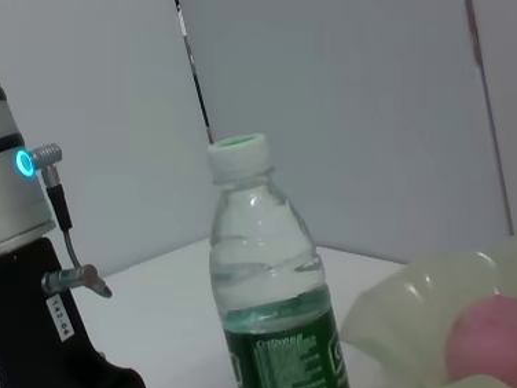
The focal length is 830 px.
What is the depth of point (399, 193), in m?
0.690
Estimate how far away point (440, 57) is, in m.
0.604
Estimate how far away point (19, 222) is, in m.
0.356
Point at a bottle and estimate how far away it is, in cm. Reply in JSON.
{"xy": [264, 264], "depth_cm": 42.1}
